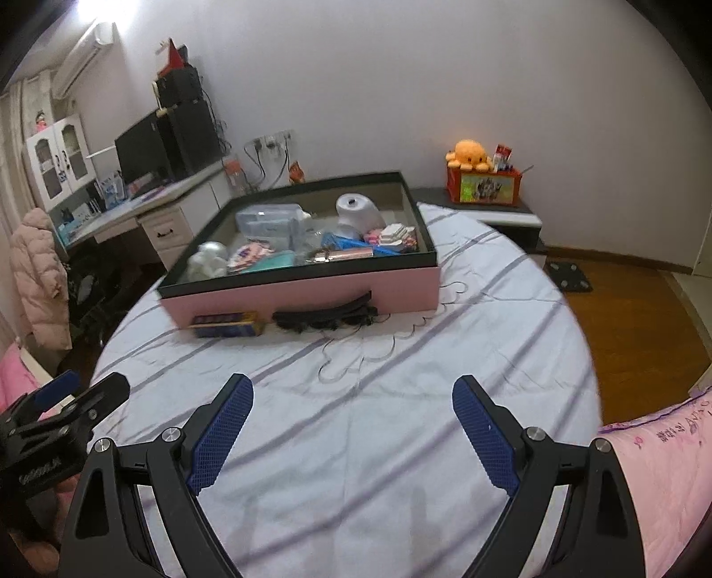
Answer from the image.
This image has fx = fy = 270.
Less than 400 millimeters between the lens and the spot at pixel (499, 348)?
yes

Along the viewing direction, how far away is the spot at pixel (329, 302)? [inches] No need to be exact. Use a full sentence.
The distance from the camera to the spot at pixel (329, 302) is 9 inches.

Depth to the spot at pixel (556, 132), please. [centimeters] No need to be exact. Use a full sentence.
The camera is separated from the spot at pixel (556, 132) by 89 centimeters.

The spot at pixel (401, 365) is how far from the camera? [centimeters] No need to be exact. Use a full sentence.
The spot at pixel (401, 365) sits 20 centimeters from the camera.

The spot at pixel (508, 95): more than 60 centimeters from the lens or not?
yes

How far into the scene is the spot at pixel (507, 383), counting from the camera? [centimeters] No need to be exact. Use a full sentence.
The spot at pixel (507, 383) has a depth from the camera of 17 centimeters.

